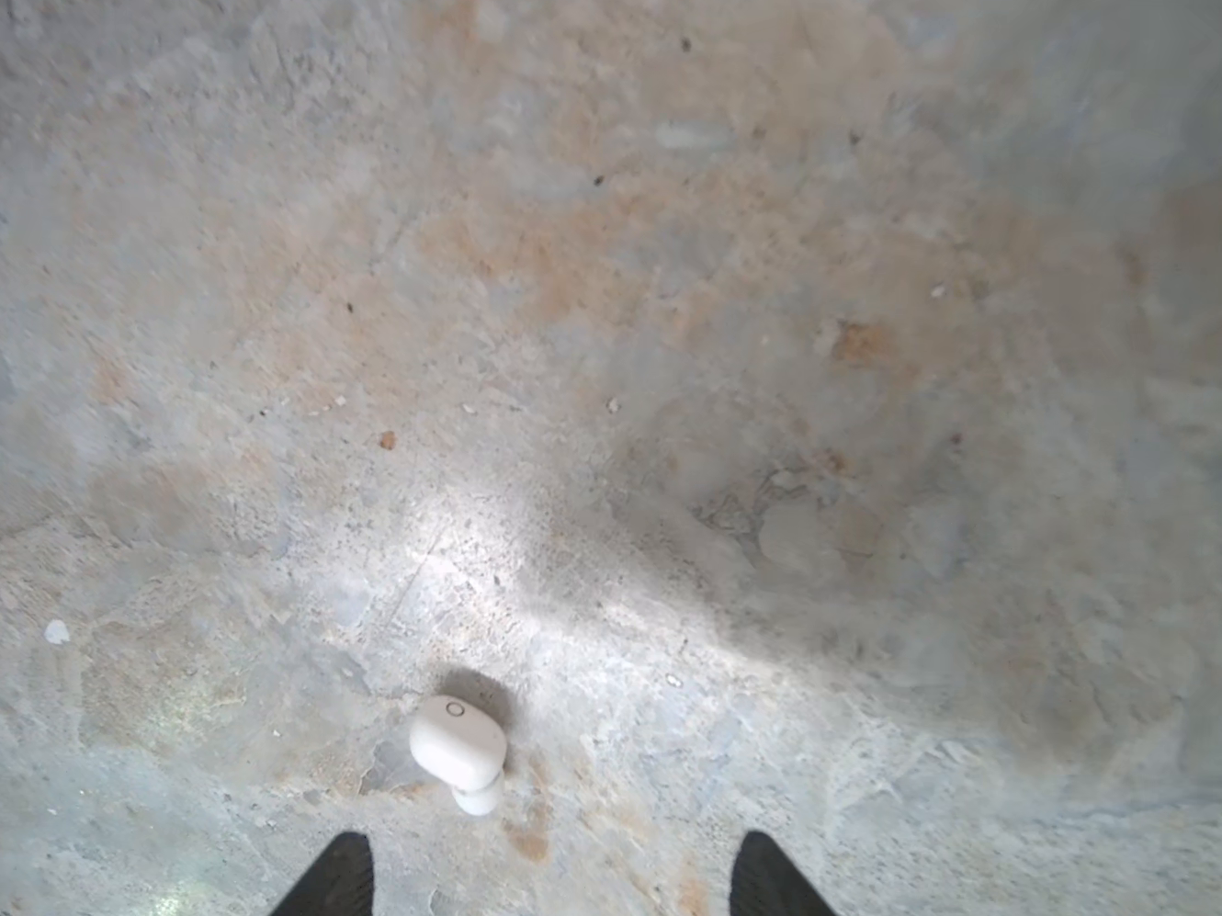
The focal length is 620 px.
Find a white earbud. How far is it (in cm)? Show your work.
Position in the image: (458, 742)
Opposite edges: (421, 706), (501, 788)
Span in the image = √((501 - 421)² + (788 - 706)²) = 115 px
True span ≈ 2.6 cm
Depth = focal length × true span / span in the image = 620 × 2.6 / 115 = 14.0 cm
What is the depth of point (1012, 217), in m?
0.092
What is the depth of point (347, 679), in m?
0.151
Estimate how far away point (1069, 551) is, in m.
0.104
